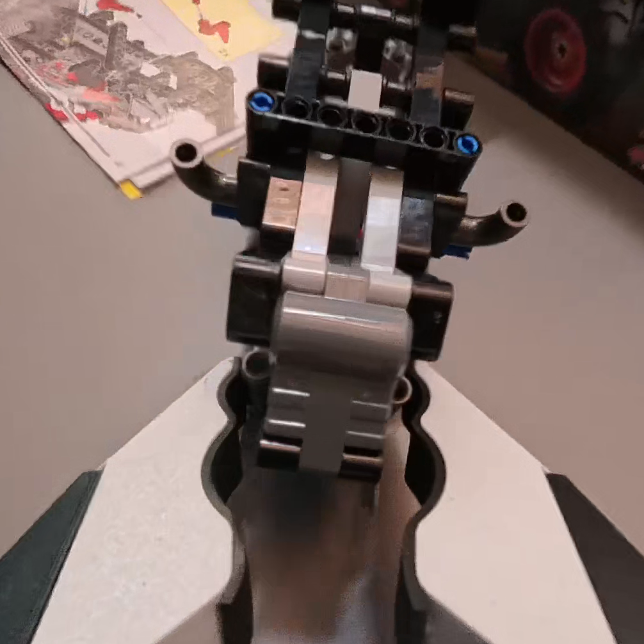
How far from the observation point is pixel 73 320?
0.18m

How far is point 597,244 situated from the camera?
229 millimetres

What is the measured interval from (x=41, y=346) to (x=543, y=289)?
0.620ft

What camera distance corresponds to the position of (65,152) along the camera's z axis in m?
0.23

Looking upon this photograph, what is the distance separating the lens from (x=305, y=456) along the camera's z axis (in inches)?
4.10

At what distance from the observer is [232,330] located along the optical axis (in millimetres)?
117

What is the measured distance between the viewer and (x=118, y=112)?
24.2 centimetres

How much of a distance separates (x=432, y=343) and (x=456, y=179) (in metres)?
0.04

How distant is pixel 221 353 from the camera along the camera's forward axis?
0.595 ft

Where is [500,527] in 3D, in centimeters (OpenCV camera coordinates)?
(2.8, 3.3, 7.6)

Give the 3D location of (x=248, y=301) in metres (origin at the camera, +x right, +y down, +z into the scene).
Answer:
(-0.015, -0.003, 0.107)

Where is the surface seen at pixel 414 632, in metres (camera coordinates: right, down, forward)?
(0.014, 0.046, 0.069)

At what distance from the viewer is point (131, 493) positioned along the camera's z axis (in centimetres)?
8.3

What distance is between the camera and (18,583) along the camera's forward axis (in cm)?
6.6
